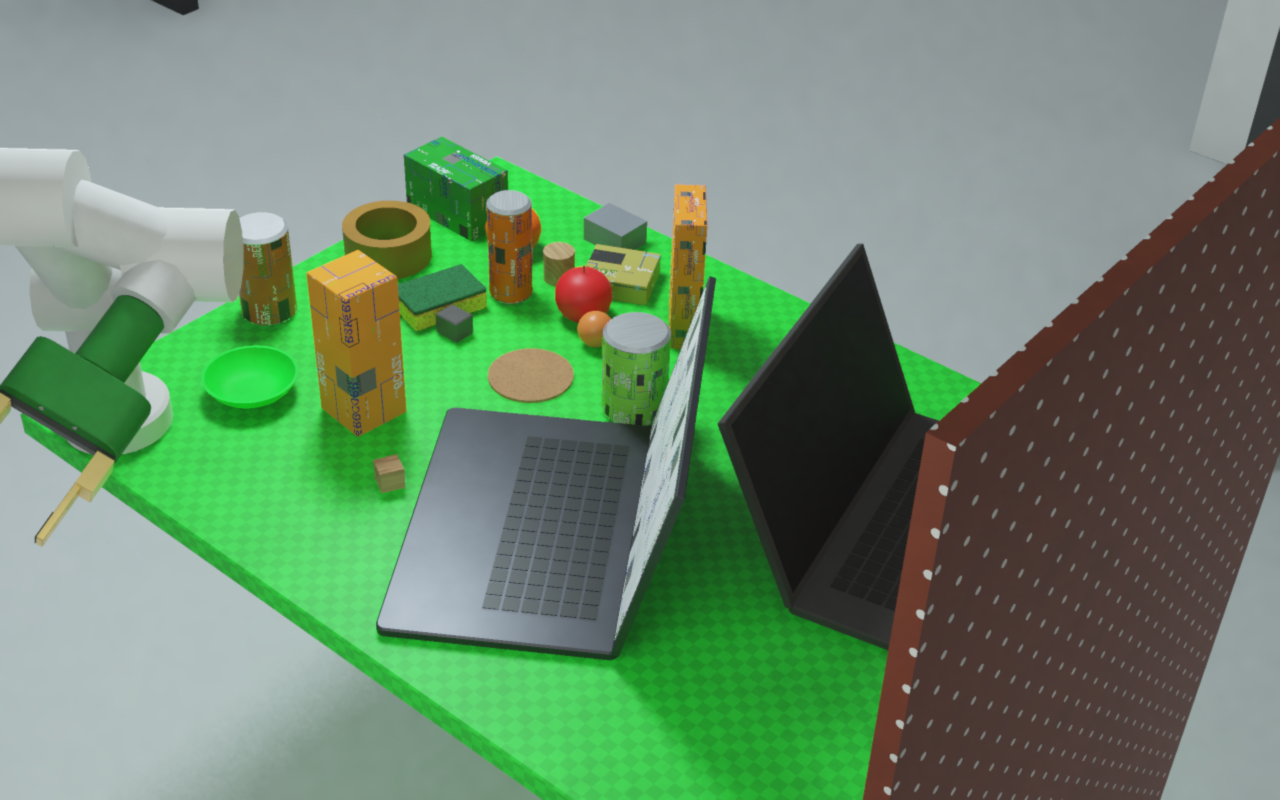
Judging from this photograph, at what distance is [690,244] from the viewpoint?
1903 millimetres

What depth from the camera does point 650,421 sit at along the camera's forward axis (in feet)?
6.14

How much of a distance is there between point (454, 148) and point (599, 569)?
73.9 centimetres

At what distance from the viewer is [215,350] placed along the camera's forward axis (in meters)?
1.97

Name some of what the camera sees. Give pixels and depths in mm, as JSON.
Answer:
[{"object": "bowl", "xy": [250, 376], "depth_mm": 1922}, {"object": "coaster", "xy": [530, 375], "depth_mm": 1939}]

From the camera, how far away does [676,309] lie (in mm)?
1959

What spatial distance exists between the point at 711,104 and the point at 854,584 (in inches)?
94.68

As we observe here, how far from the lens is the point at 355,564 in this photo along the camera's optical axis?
5.555ft

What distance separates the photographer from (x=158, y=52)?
13.249ft

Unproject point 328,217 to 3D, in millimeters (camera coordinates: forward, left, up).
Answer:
(3486, 642, 376)

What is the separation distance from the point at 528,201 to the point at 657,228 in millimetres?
1514

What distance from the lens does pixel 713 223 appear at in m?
3.51

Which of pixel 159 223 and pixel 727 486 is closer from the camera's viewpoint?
pixel 159 223

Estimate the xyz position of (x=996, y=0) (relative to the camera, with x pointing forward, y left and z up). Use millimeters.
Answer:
(4405, -928, 1040)

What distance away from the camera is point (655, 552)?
1506 mm

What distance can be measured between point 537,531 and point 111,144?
2.34 meters

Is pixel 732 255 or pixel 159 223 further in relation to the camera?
pixel 732 255

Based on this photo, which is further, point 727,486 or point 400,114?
point 400,114
